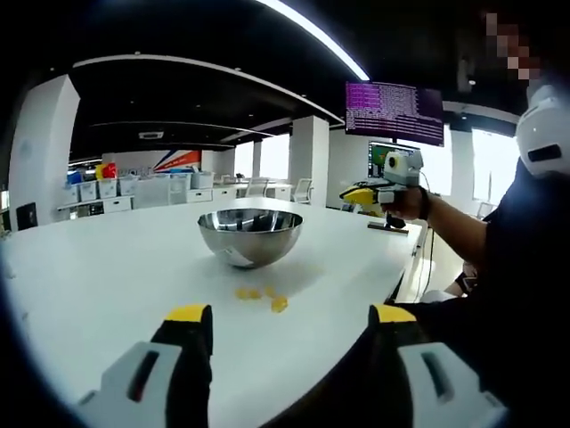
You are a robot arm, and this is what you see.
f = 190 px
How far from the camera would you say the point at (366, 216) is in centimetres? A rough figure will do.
89
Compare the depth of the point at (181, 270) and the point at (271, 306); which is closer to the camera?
point at (271, 306)
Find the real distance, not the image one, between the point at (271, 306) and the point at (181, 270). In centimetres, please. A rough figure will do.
19
